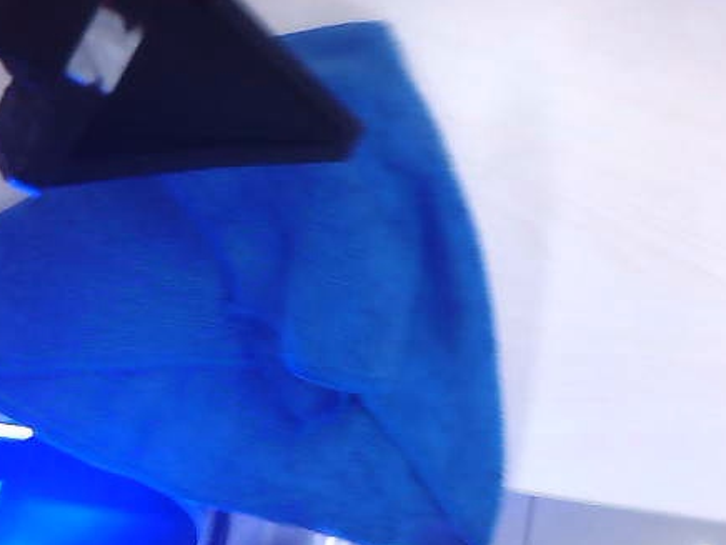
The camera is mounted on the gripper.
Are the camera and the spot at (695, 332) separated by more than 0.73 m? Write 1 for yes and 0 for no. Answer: 0
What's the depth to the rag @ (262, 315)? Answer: 0.278 m
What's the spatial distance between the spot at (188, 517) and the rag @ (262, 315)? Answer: 0.726 m
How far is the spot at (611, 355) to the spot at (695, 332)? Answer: 0.040 m
